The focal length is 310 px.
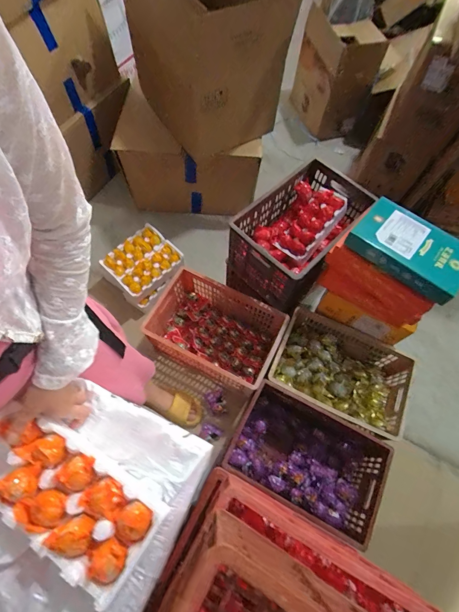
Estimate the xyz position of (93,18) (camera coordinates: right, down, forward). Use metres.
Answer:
(-0.531, -1.120, 1.227)

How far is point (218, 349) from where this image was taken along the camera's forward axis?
132.9 cm

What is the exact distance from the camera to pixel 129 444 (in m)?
0.53

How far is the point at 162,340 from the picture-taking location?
1.14 meters

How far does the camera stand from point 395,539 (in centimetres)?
111.8

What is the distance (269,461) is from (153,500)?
2.510ft

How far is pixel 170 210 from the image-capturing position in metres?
1.69

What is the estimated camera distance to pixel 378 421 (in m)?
1.09

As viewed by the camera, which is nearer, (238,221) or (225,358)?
(238,221)

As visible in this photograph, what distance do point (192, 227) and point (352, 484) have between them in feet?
4.37

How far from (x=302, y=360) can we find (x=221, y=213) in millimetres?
840

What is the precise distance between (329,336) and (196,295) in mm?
579

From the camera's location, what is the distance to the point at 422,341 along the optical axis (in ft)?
4.97

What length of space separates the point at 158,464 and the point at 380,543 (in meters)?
1.07

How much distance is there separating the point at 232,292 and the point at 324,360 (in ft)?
1.49

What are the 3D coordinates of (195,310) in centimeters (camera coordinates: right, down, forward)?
(-15.0, 2.1, 137.1)

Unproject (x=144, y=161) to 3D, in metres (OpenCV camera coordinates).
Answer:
(-0.431, -0.735, 1.599)

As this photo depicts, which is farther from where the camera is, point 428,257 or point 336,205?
point 336,205

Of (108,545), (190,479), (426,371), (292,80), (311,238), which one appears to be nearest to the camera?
(108,545)

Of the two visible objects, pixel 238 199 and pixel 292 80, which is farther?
pixel 292 80

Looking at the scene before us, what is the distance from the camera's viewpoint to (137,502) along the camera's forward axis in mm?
441

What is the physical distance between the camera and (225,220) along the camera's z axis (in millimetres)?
1577

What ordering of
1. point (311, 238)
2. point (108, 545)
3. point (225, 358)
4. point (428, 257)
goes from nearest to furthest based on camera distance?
1. point (108, 545)
2. point (428, 257)
3. point (311, 238)
4. point (225, 358)
